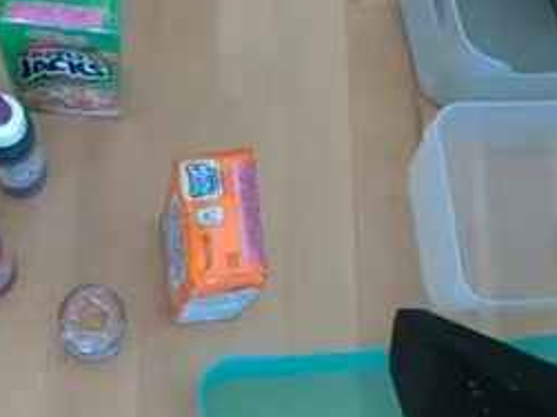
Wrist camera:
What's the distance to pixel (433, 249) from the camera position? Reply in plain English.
The distance from the camera to pixel (433, 249) is 18.9in.
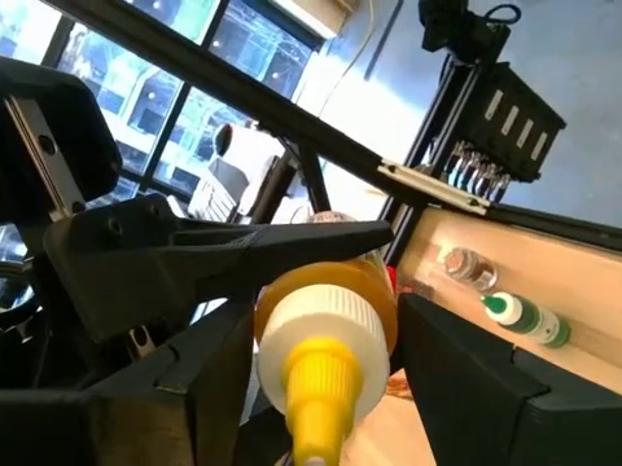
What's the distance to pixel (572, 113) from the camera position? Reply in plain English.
The distance from the camera to pixel (572, 113) is 56.6in.
